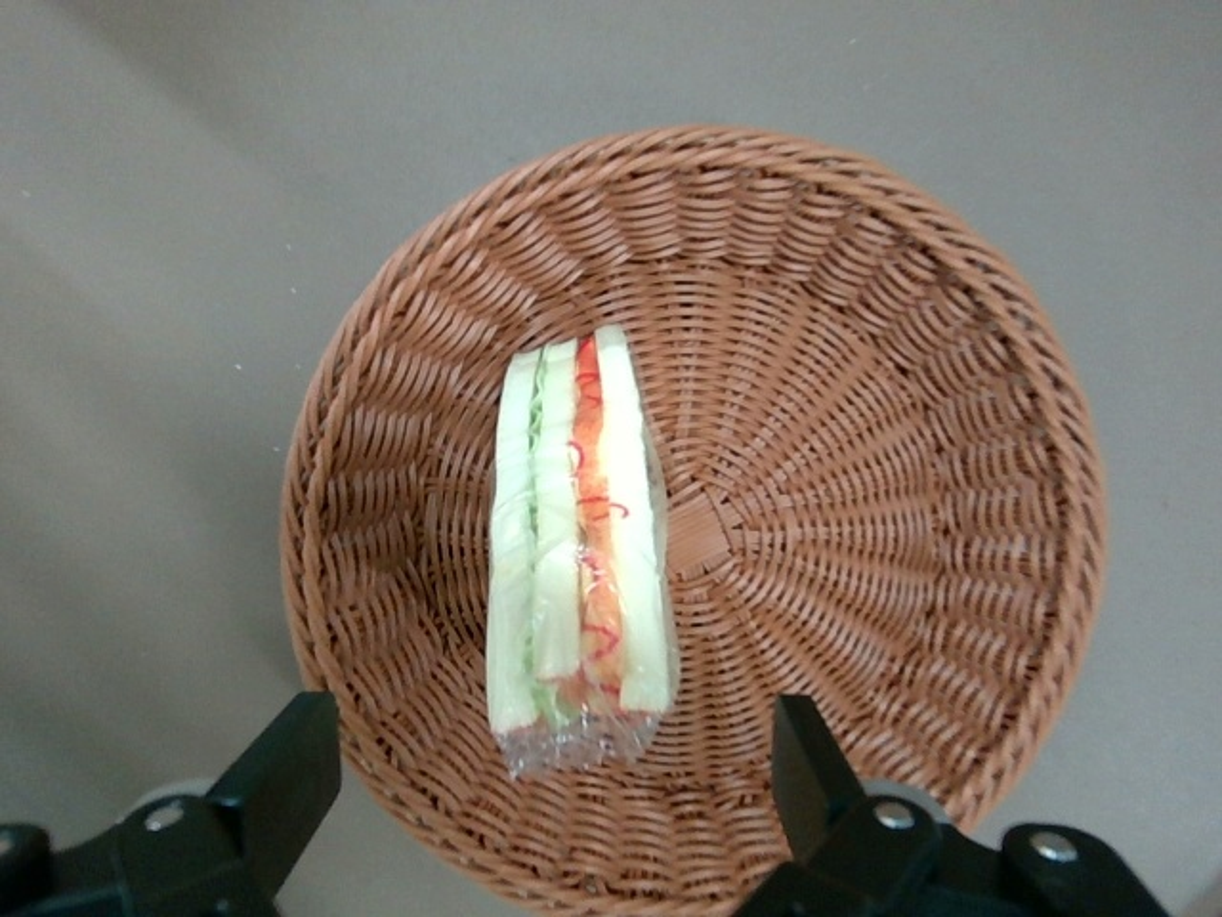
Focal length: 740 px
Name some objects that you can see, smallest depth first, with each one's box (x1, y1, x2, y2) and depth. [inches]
- wrapped sandwich: [487, 327, 678, 776]; 7.7 in
- brown wicker basket: [283, 128, 1104, 915]; 11.8 in

